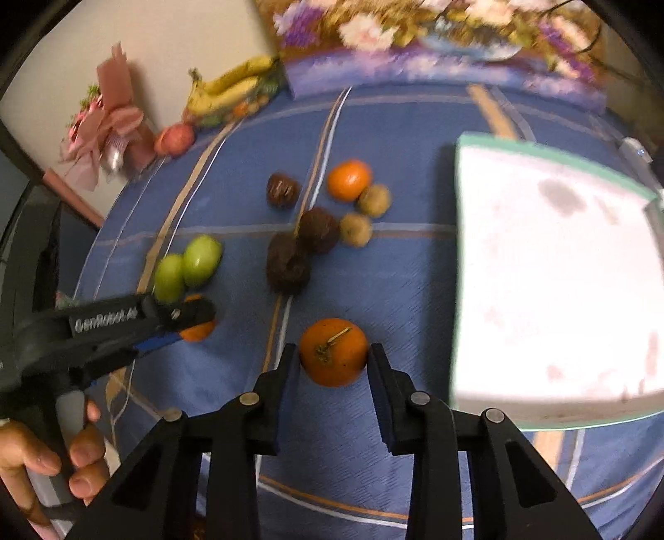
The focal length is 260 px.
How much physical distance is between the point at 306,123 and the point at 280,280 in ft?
0.816

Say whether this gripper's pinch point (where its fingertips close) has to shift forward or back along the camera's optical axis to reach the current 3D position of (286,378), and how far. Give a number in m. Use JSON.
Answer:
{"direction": "back", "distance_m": 0.040}

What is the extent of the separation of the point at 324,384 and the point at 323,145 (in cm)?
25.8

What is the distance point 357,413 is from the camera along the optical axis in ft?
0.494

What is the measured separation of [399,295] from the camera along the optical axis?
0.175 meters

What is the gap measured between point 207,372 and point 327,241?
15.0 centimetres

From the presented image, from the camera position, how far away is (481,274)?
0.160m

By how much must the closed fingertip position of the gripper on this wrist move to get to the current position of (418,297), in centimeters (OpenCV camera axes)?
(6.0, -2.8, 4.1)

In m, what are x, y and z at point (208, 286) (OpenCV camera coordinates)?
(-0.120, 0.002, 0.230)

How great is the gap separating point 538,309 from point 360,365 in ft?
0.452

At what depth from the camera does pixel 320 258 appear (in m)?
0.205

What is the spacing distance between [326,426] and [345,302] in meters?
0.089

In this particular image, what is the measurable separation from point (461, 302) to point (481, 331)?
0.033 meters

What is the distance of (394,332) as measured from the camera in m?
0.165

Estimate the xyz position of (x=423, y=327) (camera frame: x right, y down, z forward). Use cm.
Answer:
(6.2, 2.8, 16.1)

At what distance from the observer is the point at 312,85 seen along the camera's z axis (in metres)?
0.334

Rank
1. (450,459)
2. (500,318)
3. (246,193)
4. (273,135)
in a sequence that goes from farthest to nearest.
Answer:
(273,135) → (246,193) → (500,318) → (450,459)

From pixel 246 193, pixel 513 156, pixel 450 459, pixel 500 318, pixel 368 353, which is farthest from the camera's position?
pixel 246 193

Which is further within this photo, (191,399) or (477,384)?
(191,399)

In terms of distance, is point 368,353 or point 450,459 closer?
point 450,459

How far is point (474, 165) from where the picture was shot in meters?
0.196

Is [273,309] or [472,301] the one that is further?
[273,309]

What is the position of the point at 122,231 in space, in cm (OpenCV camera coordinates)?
(-40.7, -10.4, 36.5)

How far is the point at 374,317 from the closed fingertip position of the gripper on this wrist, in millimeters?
55

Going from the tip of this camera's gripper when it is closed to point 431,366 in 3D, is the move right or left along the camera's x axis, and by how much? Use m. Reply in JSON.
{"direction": "right", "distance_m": 0.064}

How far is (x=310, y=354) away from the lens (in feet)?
0.363

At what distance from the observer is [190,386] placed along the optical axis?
0.192m
